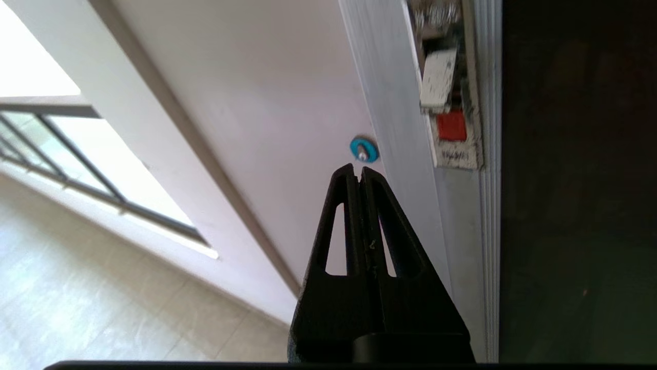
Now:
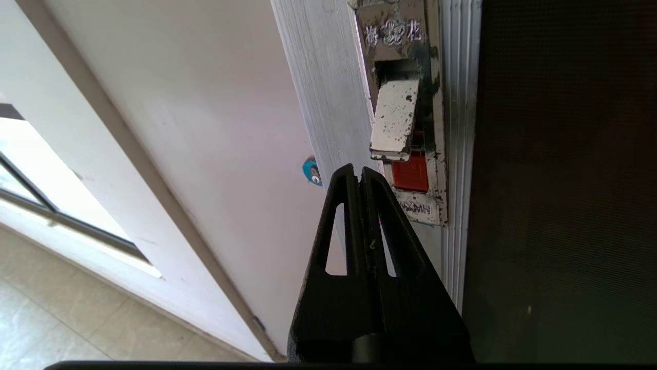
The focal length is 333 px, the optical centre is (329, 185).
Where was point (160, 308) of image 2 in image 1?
[217, 288]
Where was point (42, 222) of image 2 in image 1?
[113, 211]
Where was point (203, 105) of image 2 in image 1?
[257, 93]
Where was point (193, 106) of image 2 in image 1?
[248, 95]
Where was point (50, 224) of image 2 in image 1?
[120, 213]
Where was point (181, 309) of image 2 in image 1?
[237, 288]
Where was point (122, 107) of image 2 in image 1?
[184, 101]
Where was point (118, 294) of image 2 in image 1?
[180, 275]
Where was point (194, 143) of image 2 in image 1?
[249, 130]
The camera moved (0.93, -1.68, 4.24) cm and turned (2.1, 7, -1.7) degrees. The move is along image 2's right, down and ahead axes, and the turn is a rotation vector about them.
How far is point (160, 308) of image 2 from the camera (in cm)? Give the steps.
Same point in image 1: (217, 288)
Lens distortion: small
Without the rotation = (217, 288) rotated by (-2.1, -7, 1.7) degrees = (164, 303)
Shift in y = 303 - 308 = -5 px, too small to triangulate
Estimated depth ≈ 187.0 cm
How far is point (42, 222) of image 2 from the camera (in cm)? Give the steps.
Same point in image 1: (113, 211)
Lens distortion: small
Without the rotation = (113, 211) rotated by (-2.1, -7, 1.7) degrees = (48, 219)
Shift in x = 48 - 42 = 6 px, too small to triangulate
Estimated depth ≈ 196.7 cm
